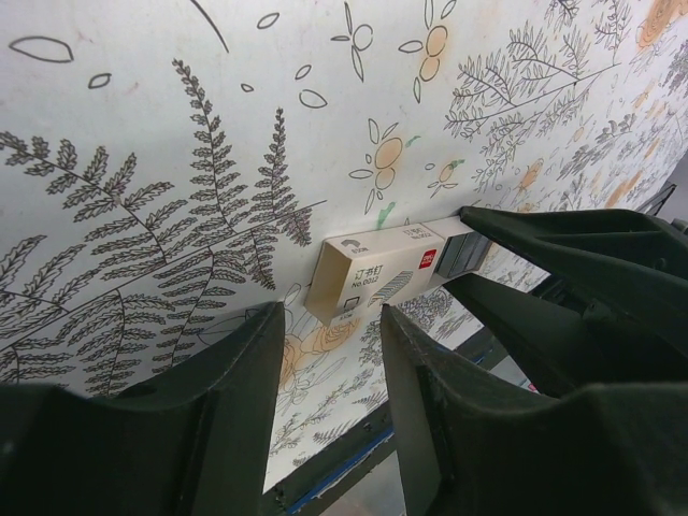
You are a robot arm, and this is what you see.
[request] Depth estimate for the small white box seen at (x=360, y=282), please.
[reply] 15.0 centimetres, roughly.
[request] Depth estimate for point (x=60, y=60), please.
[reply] 7.1 centimetres, roughly.
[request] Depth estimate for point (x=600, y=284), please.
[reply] 15.5 centimetres, roughly.
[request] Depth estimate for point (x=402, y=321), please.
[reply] 12.0 centimetres, roughly.
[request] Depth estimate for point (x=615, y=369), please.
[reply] 18.0 centimetres, roughly.
